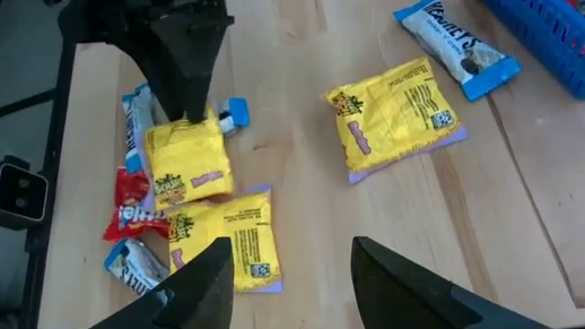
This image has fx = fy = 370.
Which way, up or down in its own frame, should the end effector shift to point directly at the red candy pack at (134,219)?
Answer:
down
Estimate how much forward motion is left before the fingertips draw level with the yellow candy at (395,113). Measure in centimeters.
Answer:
approximately 14.2 centimeters
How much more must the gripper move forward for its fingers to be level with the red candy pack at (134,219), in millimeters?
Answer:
approximately 153 millimeters
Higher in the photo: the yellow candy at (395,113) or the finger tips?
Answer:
the yellow candy at (395,113)
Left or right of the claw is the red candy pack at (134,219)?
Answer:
left
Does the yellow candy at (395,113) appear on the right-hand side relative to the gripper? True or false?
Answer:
true
